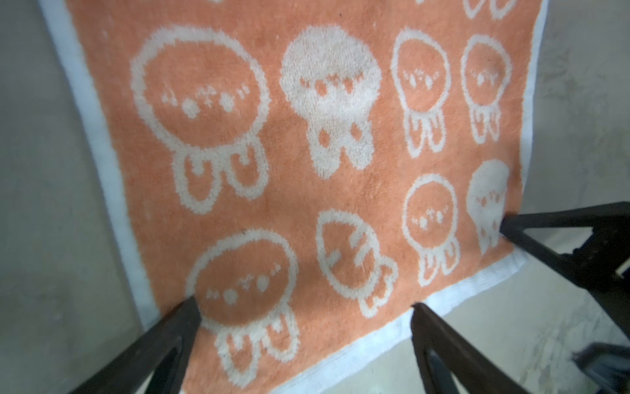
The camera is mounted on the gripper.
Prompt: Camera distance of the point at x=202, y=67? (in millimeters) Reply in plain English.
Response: The point at x=202, y=67 appears at a camera distance of 91 millimeters.

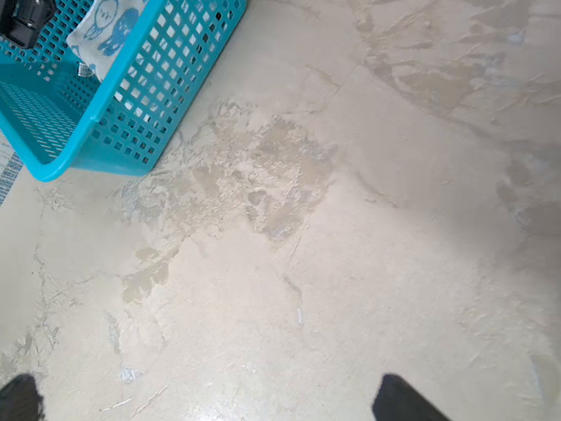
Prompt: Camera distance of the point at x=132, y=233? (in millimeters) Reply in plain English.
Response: The point at x=132, y=233 appears at a camera distance of 325 millimeters.

